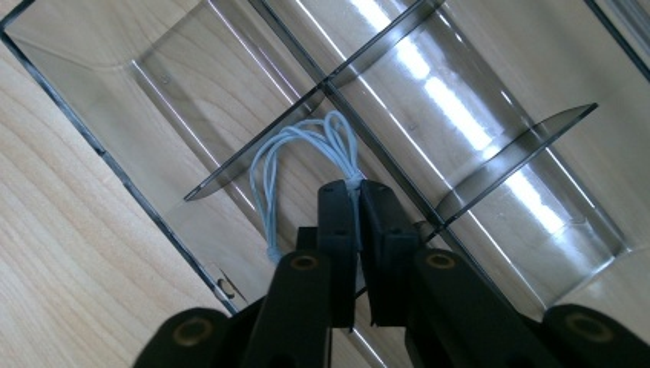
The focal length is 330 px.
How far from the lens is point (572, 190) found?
12.8cm

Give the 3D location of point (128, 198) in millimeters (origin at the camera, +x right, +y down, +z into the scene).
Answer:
(-79, 6, 134)

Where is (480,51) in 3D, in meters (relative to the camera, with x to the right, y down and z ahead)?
(0.059, -0.050, 0.126)

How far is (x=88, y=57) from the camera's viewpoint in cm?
13.1

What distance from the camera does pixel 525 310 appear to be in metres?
0.131

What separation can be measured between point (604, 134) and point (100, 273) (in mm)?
207

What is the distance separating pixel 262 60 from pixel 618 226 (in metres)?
0.152

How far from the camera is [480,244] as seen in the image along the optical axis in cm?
13.0

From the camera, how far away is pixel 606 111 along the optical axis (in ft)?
0.412

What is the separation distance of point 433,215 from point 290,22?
9.2cm

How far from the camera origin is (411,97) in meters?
0.128

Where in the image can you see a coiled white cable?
(295,134)

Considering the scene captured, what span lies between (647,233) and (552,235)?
0.034 m

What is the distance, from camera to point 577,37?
124 millimetres

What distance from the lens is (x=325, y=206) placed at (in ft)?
0.288
